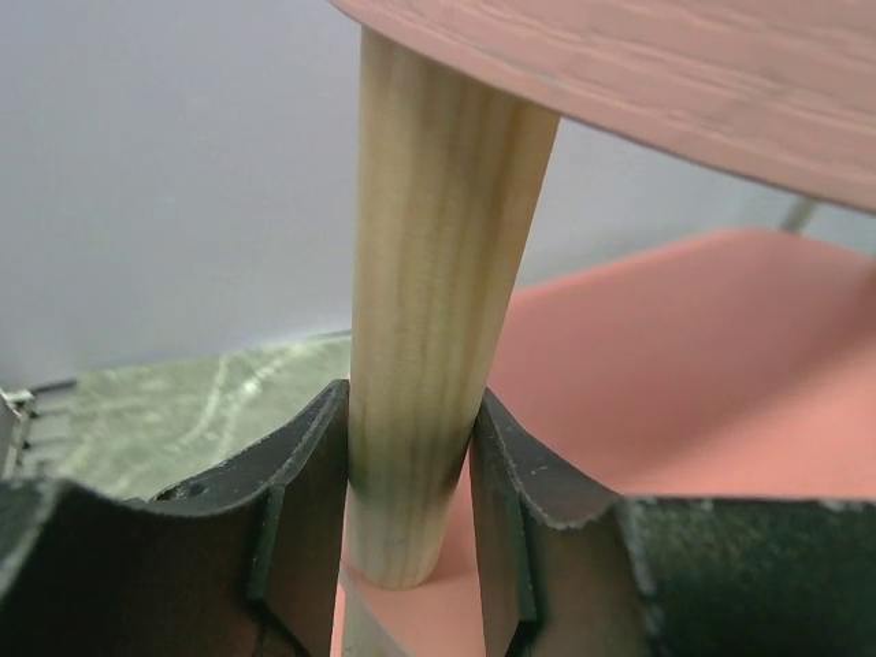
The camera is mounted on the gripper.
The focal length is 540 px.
What's the fingertip-to-target distance if the target is the wooden post? -> about 3.3 inches
